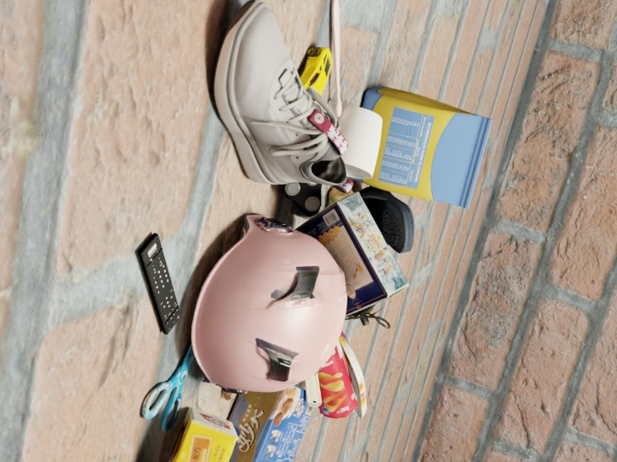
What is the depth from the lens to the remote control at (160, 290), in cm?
83.7
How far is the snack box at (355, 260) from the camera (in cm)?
108.1
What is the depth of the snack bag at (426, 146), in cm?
129.0
